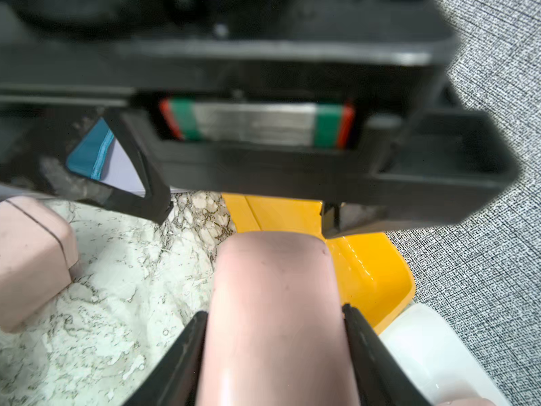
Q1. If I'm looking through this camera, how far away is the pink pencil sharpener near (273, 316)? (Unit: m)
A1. The pink pencil sharpener near (273, 316) sits about 0.08 m away.

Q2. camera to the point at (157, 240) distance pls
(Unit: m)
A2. About 0.30 m from the camera.

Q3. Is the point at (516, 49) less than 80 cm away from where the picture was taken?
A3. Yes

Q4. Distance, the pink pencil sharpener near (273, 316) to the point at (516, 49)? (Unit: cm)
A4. Somewhere around 54 cm.

